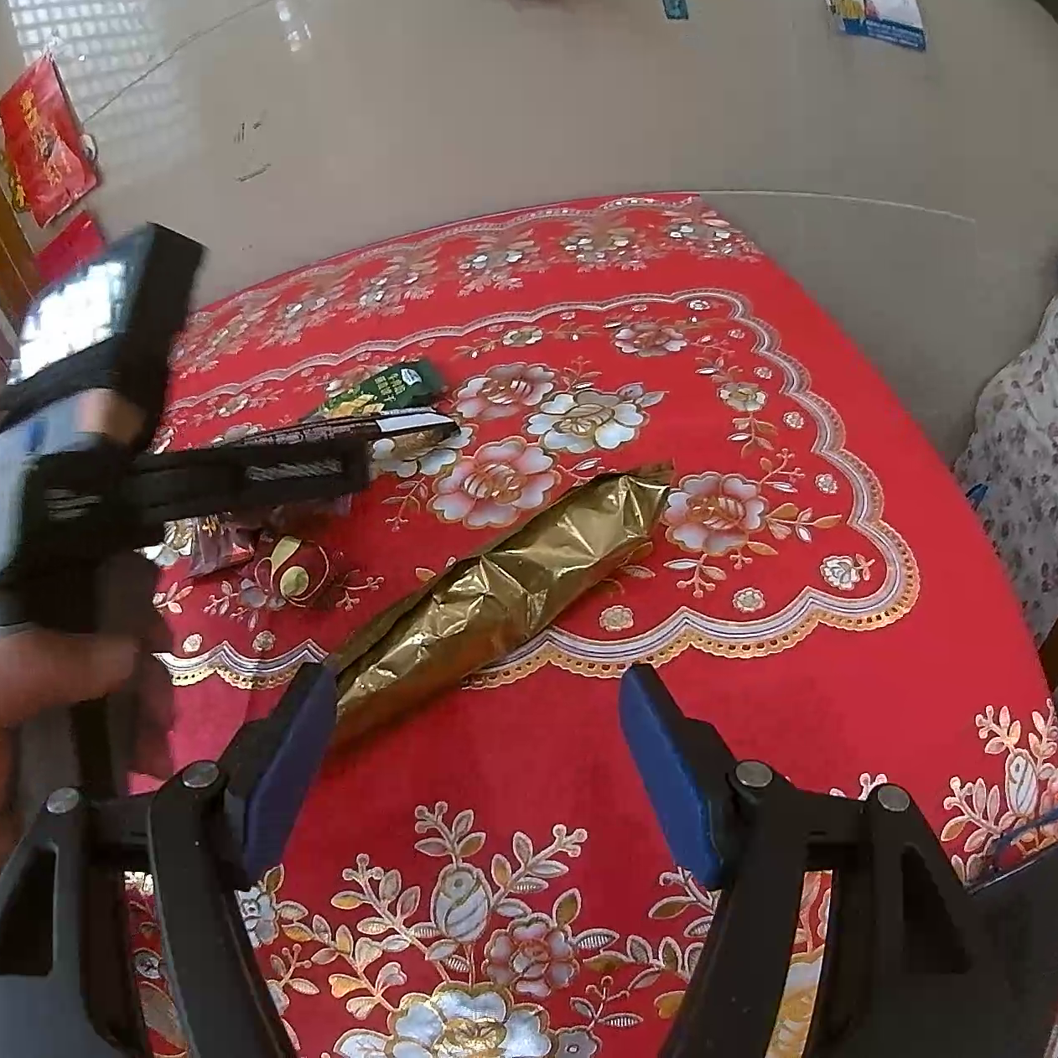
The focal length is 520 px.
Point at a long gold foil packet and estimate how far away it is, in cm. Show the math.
Location: (508, 589)
Endpoints: (469, 557), (523, 643)
Size in pixels = √((523 - 469)² + (643 - 557)²) = 102 px
Physical size ≈ 3.7 cm
Distance = focal length · physical size / size in pixels = 520 · 3.7 / 102 = 18.9 cm
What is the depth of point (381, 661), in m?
0.165
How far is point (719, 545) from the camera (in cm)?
19.2
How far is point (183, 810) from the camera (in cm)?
6.3
